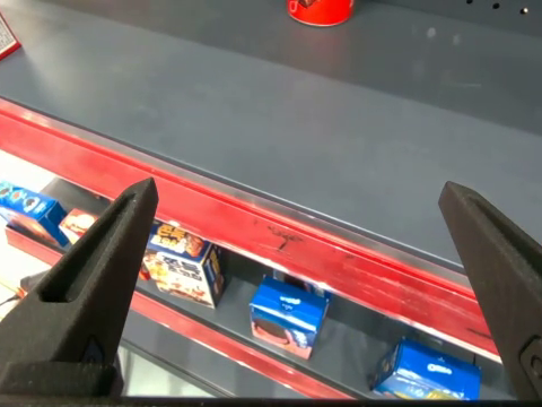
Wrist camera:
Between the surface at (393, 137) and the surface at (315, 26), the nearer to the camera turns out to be the surface at (393, 137).
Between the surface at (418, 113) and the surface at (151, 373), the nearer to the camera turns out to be the surface at (418, 113).
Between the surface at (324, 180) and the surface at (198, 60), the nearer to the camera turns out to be the surface at (324, 180).
